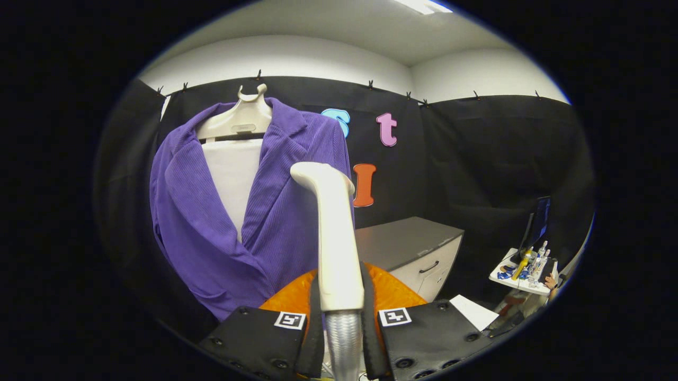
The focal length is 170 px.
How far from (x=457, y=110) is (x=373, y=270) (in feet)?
5.615

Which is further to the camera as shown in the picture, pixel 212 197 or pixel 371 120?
pixel 371 120

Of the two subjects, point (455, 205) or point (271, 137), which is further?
point (455, 205)

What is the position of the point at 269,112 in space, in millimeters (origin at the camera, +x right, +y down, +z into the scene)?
(-156, -204, 300)

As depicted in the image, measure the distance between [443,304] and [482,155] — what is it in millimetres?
1491

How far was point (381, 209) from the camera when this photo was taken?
1.283 m

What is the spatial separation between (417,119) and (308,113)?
146.0 cm

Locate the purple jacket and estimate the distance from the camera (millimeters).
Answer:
(280, 211), 299 millimeters

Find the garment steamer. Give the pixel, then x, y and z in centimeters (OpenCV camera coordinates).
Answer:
(332,233), at (-0.8, 3.0, 12.7)

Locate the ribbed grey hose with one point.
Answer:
(344, 338)

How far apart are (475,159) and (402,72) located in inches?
58.63

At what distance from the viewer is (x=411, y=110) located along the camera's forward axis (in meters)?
1.351

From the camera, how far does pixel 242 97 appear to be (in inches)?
10.38

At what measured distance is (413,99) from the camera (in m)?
1.364

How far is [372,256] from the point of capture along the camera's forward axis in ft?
1.646

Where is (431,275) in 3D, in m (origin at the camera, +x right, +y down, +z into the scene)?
(0.372, 0.377, 0.594)

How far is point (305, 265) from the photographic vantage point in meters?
0.324

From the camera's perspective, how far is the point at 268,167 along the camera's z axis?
11.15 inches

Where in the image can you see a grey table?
[408,241]

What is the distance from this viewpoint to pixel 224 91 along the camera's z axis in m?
0.713

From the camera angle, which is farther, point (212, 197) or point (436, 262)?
point (436, 262)

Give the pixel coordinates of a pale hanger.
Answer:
(241, 119)
